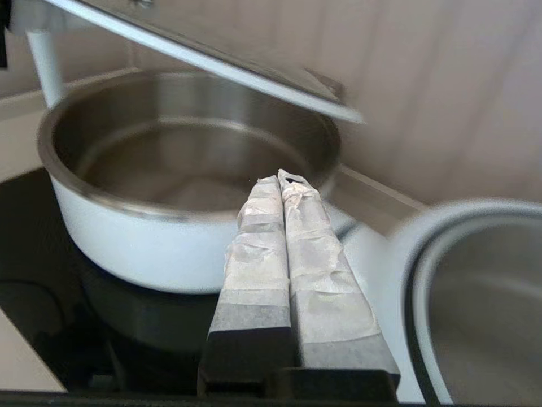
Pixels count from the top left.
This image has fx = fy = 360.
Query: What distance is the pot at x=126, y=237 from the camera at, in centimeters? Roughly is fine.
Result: 31 cm
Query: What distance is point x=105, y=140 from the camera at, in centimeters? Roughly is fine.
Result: 48 cm
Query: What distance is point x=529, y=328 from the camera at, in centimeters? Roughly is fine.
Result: 33 cm
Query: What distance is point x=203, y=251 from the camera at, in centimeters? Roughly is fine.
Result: 32 cm
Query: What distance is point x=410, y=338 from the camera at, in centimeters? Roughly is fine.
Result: 21 cm
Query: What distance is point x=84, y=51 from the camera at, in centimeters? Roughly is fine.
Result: 68 cm
